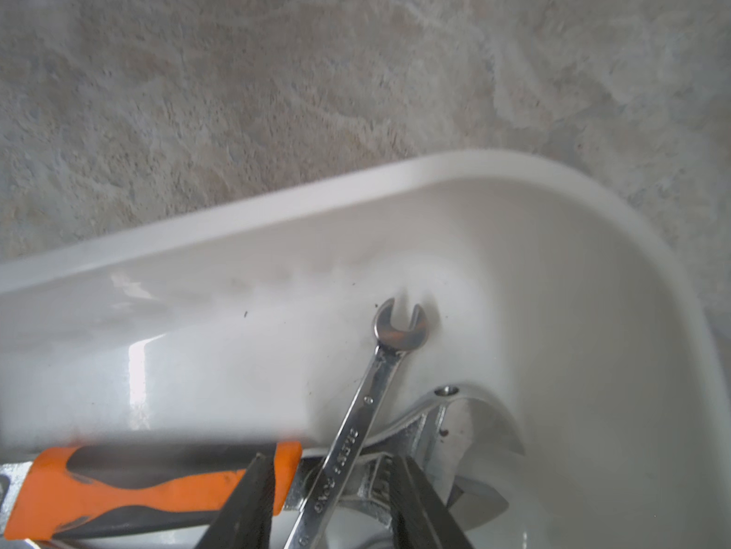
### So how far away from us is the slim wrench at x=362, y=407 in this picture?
~120 mm.

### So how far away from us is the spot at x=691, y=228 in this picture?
~156 mm.

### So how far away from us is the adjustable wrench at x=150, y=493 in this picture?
~95 mm.

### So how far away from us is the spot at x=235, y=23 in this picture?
~138 mm.

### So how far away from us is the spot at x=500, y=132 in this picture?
~148 mm.

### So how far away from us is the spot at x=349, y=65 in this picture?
~143 mm.

